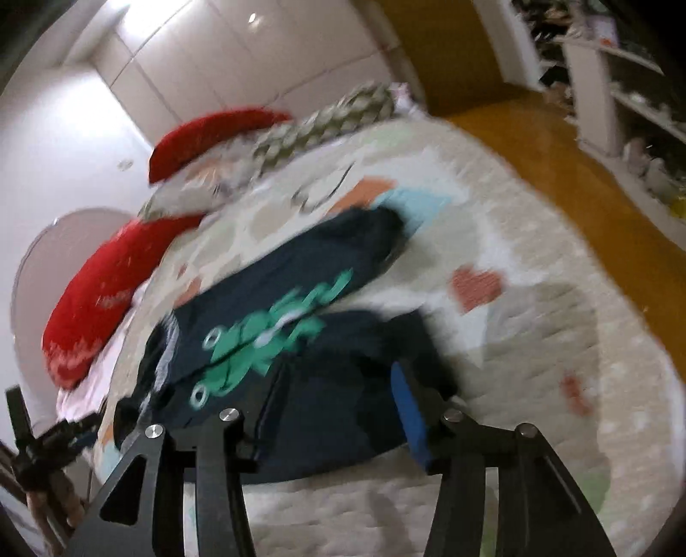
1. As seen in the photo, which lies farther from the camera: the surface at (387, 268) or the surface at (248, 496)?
The surface at (387, 268), it's more distant.
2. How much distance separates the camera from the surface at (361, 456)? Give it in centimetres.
It's about 13.0 cm away.
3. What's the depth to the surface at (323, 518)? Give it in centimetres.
I'd estimate 12.0 cm.
